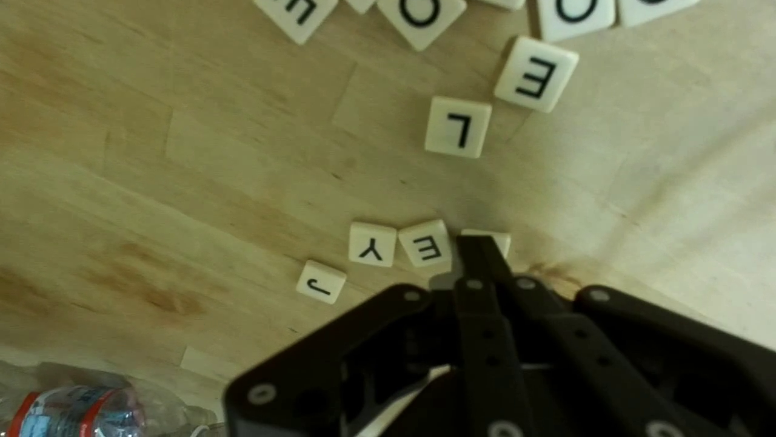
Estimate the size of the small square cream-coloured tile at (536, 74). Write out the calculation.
Actual size ≈ 1.9 cm
Edges: (507, 62), (565, 87)
Apparent size = √((565 - 507)² + (87 - 62)²) = 63 px
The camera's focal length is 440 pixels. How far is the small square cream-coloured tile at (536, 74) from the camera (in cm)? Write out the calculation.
Distance = focal length · actual size / apparent size = 440 · 1.9 / 63 = 13.3 cm
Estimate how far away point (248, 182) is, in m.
0.173
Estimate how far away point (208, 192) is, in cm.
17.8
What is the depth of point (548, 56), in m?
0.127
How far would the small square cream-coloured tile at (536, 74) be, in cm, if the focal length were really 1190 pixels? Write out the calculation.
Distance = focal length · actual size / apparent size = 1190 · 1.9 / 63 = 35.9 cm
